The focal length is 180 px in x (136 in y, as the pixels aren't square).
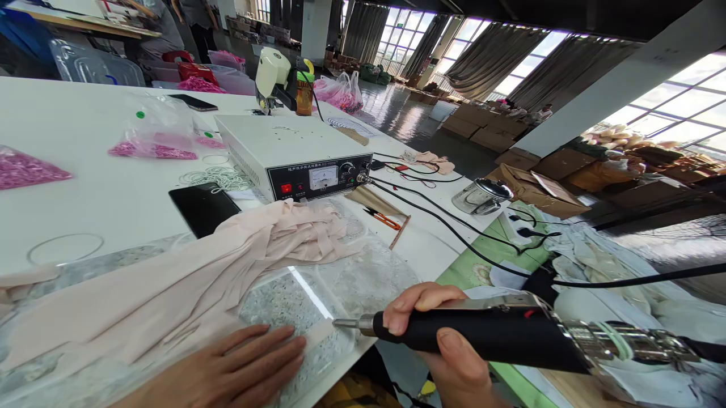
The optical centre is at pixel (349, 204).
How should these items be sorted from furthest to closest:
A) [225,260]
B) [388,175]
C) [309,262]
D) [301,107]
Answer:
[301,107] → [388,175] → [309,262] → [225,260]

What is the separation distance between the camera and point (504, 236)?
61.2 centimetres

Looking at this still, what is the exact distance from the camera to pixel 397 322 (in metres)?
0.153

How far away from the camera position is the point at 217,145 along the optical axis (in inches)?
18.92

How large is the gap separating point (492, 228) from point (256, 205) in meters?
0.761

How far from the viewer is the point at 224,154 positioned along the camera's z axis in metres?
0.468

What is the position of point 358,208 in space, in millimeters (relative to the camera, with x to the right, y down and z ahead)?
(21, 12, 424)

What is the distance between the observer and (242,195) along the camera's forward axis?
36.9 centimetres

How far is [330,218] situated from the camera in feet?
1.162

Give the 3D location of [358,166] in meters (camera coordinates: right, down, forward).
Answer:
(0.020, -0.120, 0.425)

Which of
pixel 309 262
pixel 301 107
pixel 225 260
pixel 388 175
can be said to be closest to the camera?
pixel 225 260

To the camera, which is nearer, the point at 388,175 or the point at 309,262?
the point at 309,262

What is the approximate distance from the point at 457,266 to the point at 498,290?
0.334 ft

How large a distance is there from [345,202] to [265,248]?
0.221m

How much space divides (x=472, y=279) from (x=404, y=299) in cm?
39.8

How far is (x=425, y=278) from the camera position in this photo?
1.066 feet

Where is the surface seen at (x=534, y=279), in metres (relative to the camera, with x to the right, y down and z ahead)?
(0.486, 0.261, 0.469)

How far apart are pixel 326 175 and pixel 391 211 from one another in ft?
0.648

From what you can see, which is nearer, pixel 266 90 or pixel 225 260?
pixel 225 260

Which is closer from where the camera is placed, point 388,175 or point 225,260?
point 225,260

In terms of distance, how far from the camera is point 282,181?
31.5 centimetres

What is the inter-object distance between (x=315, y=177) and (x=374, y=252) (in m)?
0.224

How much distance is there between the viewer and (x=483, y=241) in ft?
1.858
